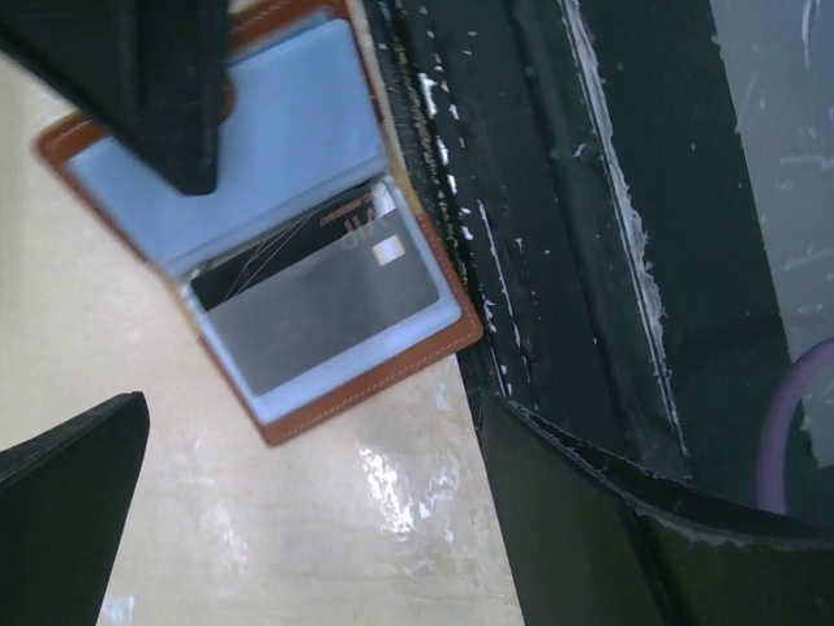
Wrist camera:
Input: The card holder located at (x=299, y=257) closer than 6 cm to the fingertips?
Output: No.
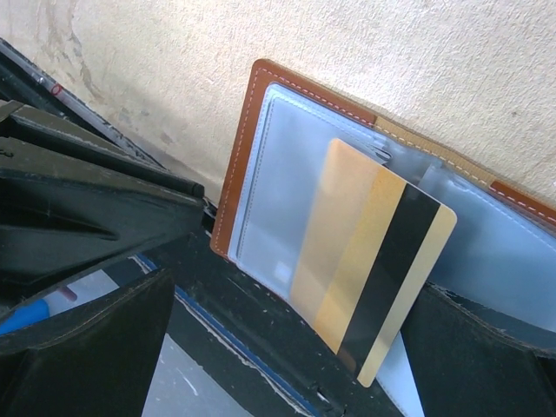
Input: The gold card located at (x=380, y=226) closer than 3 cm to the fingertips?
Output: No.
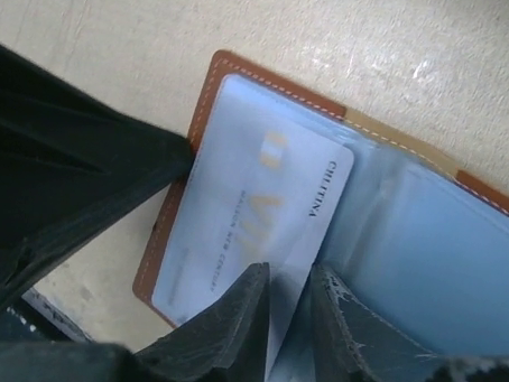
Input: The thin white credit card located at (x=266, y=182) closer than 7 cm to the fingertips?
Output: Yes.
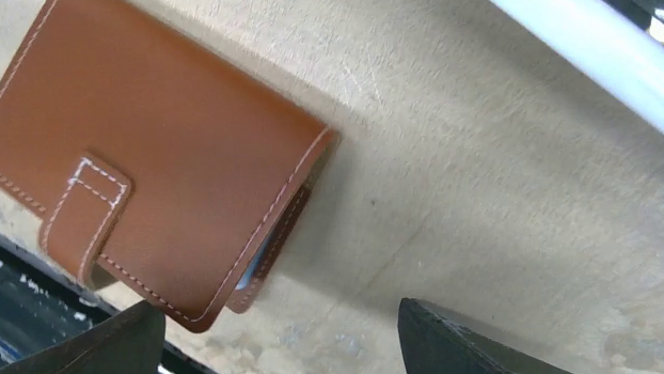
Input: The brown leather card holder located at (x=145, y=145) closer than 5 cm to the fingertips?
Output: No.
